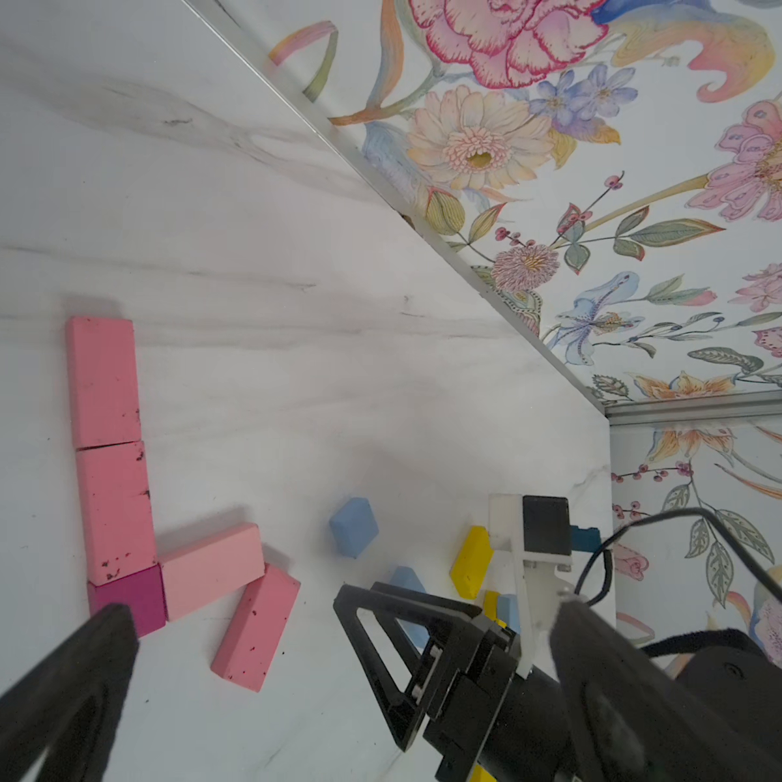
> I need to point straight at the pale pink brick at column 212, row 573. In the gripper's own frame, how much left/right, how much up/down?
left by 75 millimetres, down by 112 millimetres
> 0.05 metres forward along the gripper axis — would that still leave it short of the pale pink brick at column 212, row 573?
yes
